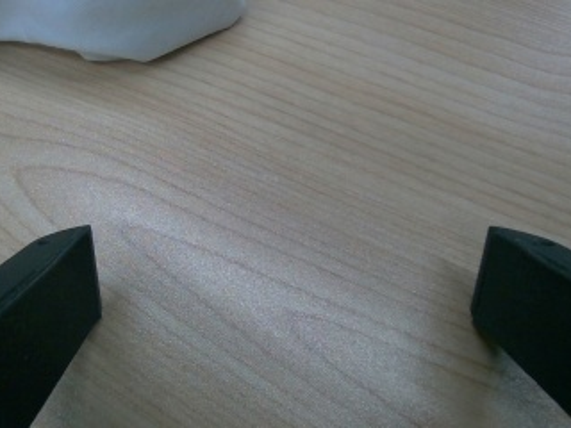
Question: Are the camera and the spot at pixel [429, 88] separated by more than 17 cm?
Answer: no

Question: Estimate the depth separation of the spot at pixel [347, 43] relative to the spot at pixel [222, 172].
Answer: 2.9 cm

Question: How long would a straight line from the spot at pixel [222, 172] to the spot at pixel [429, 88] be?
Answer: 7.6 cm

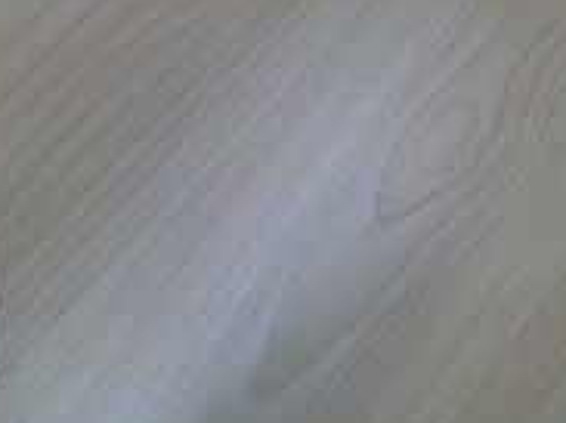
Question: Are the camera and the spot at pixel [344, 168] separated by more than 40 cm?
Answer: no

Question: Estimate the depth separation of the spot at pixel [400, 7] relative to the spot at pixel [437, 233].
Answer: 2.8 cm

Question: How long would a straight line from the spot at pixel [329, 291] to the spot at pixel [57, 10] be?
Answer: 13.2 cm

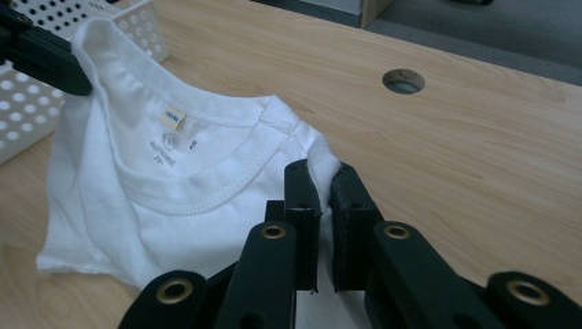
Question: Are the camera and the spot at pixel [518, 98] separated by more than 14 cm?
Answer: yes

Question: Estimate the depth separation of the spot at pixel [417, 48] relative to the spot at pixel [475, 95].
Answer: 6.4 cm

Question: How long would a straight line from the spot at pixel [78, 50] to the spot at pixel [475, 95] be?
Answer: 36.7 cm

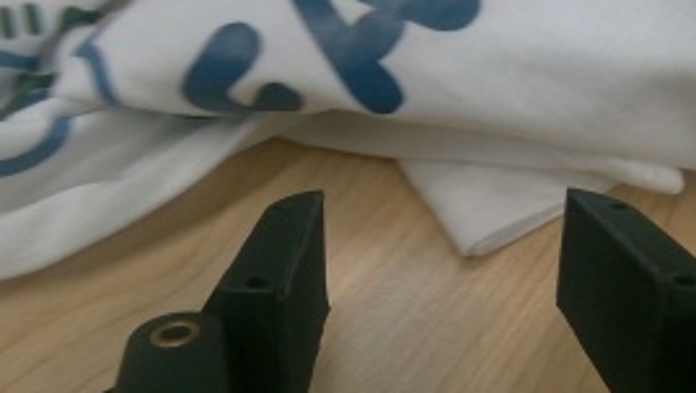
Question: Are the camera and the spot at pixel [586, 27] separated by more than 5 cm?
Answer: yes

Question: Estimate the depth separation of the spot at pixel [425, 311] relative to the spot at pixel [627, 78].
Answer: 2.2 cm

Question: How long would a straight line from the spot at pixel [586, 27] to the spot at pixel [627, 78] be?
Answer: 1.3 cm

